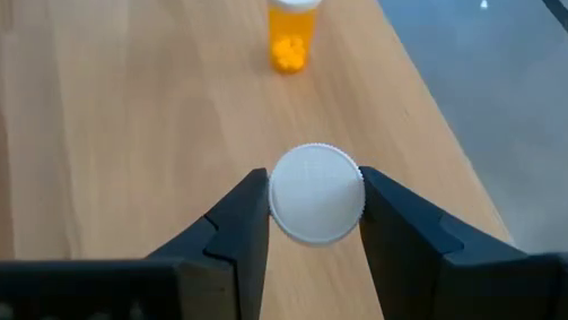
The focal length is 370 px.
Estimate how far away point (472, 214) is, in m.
0.181
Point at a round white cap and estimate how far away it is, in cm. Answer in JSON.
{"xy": [315, 193], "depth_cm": 9.6}
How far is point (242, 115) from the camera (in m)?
0.197
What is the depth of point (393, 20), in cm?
144.8
